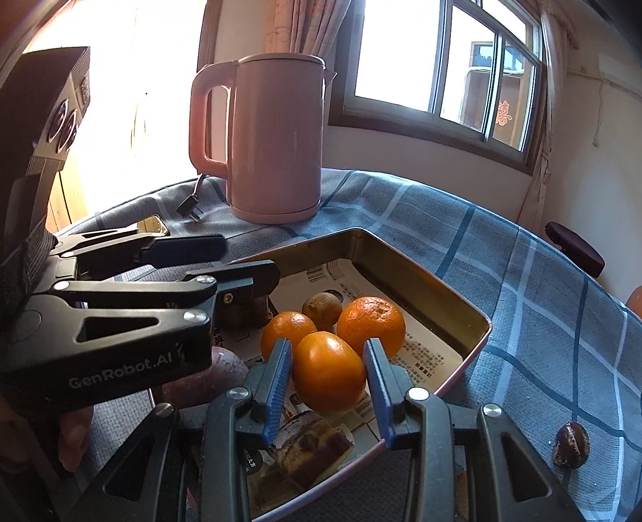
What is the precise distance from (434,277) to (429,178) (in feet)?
4.269

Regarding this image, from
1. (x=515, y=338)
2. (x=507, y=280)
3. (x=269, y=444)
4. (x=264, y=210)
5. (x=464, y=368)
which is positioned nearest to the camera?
(x=269, y=444)

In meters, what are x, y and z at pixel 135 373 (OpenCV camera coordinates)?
(-0.048, 0.028, 0.047)

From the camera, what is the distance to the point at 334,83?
863 millimetres

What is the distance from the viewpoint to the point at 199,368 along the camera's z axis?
0.210 feet

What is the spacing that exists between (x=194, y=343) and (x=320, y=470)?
76 mm

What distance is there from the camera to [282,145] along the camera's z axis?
29.3 cm

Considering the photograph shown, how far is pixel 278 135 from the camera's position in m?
0.286

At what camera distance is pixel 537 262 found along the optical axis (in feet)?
0.778

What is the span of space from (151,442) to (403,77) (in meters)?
1.449

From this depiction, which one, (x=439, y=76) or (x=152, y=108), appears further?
(x=439, y=76)

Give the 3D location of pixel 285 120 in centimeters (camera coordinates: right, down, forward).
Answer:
(-4.4, -17.4, 27.8)

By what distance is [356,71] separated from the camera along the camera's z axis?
87.3cm

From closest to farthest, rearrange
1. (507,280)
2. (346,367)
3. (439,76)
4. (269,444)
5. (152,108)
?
(269,444) < (346,367) < (507,280) < (152,108) < (439,76)

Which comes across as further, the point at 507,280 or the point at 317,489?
the point at 507,280

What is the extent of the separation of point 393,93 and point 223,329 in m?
1.321

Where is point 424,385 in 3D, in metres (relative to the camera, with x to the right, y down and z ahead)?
(0.071, 0.085, 0.148)

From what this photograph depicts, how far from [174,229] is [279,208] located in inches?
5.77

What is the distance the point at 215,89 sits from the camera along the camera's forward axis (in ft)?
0.883

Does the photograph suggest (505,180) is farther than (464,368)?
Yes

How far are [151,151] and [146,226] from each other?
0.853m

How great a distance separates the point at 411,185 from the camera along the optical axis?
0.351 metres

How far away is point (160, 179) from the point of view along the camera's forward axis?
90.8cm
